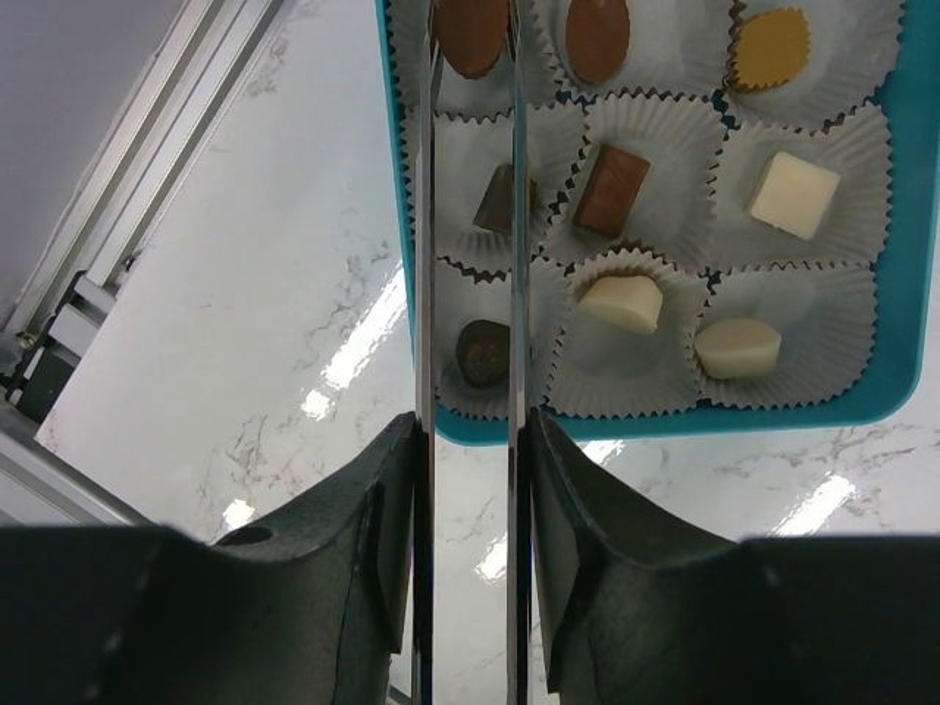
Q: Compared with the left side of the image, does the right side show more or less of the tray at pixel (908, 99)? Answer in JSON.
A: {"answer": "more"}
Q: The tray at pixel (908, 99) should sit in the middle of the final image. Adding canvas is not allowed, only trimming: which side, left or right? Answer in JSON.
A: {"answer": "left"}
